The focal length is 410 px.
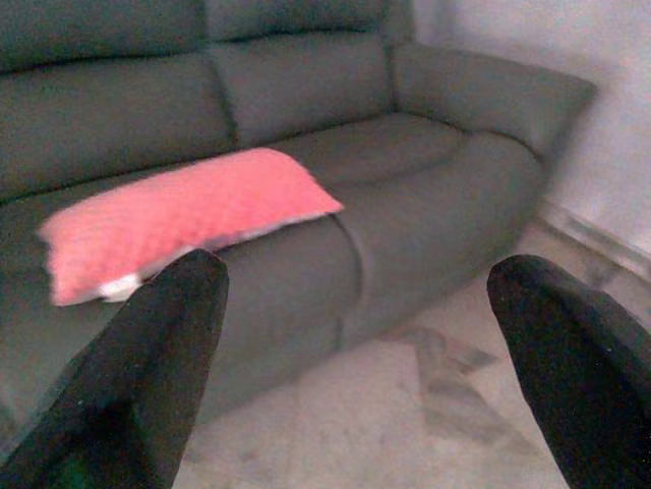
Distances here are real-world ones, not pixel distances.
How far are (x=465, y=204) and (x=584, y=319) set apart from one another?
0.805 m

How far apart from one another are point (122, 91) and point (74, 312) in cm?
52.7

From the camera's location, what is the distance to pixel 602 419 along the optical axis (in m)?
0.063

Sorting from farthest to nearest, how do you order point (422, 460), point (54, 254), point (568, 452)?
point (422, 460), point (54, 254), point (568, 452)

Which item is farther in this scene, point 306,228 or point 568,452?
point 306,228

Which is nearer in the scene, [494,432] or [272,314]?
[272,314]

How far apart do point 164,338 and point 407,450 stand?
87.4cm

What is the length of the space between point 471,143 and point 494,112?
0.107 metres

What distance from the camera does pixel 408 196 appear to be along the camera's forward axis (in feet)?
2.609

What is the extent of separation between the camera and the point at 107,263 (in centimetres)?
54.1

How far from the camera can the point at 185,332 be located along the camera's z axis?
0.237 feet

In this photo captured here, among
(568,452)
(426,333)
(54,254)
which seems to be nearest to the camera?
(568,452)

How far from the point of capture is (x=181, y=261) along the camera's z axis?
0.090 metres

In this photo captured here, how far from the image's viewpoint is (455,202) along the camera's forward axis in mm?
824

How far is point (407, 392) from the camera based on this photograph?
35.62 inches

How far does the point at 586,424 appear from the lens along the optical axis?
67 millimetres

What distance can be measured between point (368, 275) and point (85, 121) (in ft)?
2.162

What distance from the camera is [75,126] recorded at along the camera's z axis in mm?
839

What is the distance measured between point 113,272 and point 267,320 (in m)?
0.234

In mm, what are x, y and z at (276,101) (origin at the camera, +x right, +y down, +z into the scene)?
(-124, -337, 1007)

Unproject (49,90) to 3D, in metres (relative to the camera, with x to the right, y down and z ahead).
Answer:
(-0.566, -0.302, 0.832)

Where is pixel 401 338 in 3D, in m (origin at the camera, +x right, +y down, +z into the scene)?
(0.184, 0.247, 1.014)

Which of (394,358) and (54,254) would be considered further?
(394,358)
